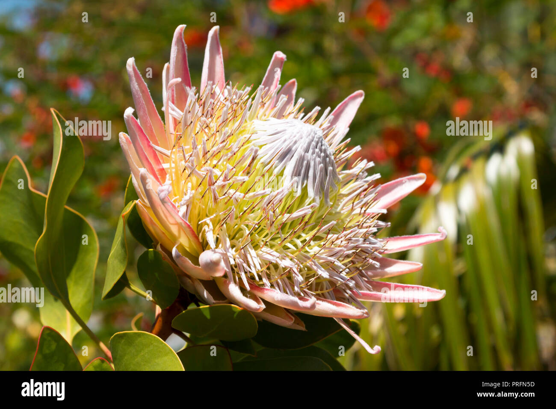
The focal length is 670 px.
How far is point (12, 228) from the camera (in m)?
0.377
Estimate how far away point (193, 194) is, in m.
0.344
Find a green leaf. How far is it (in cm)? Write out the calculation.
Location: (66, 231)
Opposite edges: (53, 109), (78, 320)
Size in pixels = sqrt((78 - 53)^2 + (320 - 109)^2) = 212 px
Actual size: about 11.6 cm
Distance from the camera = focal length * actual size / size in pixels = 670 * 11.6 / 212 = 36.7 cm
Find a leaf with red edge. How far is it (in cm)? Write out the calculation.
Location: (54, 353)
Opposite edges: (38, 339), (80, 370)
Size in pixels = sqrt((80 - 38)^2 + (370 - 339)^2) = 52 px
Actual size: about 2.6 cm
Distance from the camera = focal length * actual size / size in pixels = 670 * 2.6 / 52 = 33.5 cm
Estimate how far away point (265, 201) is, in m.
0.350
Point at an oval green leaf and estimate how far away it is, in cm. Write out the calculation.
Location: (118, 257)
Opposite edges: (109, 297), (129, 203)
Size in pixels = sqrt((129 - 109)^2 + (297 - 203)^2) = 96 px
Actual size: about 4.8 cm
Distance from the camera = focal length * actual size / size in pixels = 670 * 4.8 / 96 = 33.5 cm
